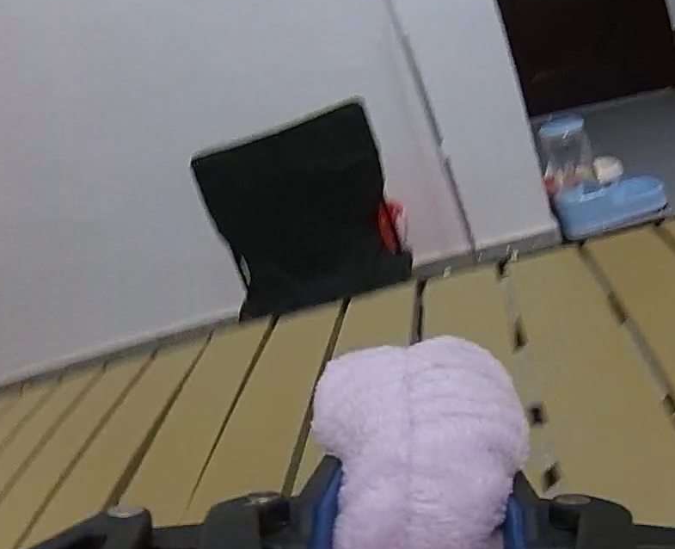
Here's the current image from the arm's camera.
### I'd like the distance from the camera to the spot at (x=1, y=280). Use centimetres. Just the number.
198.9

### I'd like the distance from the camera to the spot at (x=388, y=388). Use centimetres. Just the number.
12.8

### I'd like the distance from the camera to the spot at (x=15, y=414). Use centimetres. Just the number.
54.1

### I'd like the distance from the camera to the spot at (x=68, y=428). Use centimetres. Just the number.
46.6

### I'd like the distance from the camera to the spot at (x=518, y=361). Use centimetres. Just the number.
32.8

